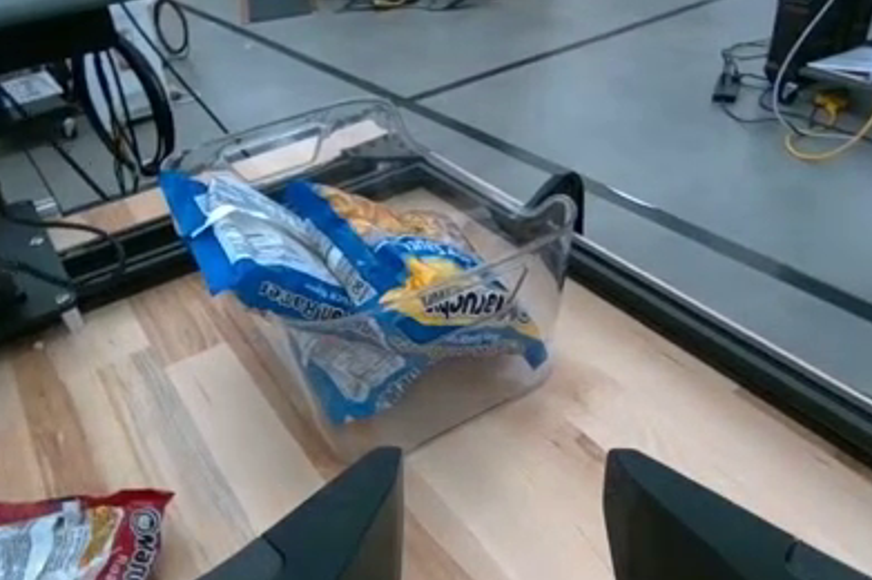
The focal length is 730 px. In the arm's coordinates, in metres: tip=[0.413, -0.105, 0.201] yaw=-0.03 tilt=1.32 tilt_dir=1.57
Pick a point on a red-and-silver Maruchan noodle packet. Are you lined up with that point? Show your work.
Red-and-silver Maruchan noodle packet: at (43, 561)
Where the gripper would land if lowered straight down: below the image
Gap right in the image ~ -0.209 m
Gap up in the image ~ 0.138 m
Image right, in the arm's axes = (cos(yaw), sin(yaw)) = (cos(-0.03), sin(-0.03)) = (1.000, -0.030)
Image up, in the arm's axes = (-sin(yaw), cos(yaw)) = (0.030, 1.000)
Move = gap right * image right + gap up * image up = -0.209 * (1.000, -0.030) + 0.138 * (0.030, 1.000) = (-0.205, 0.144) m
Target = tip + move = (0.413, -0.105) + (-0.205, 0.144) = (0.208, 0.039) m
Distance to move = sqrt((-0.205)**2 + 0.144**2) = 0.251 m
Lined up (within 0.02 m)? 0.251 >= 0.02, so no
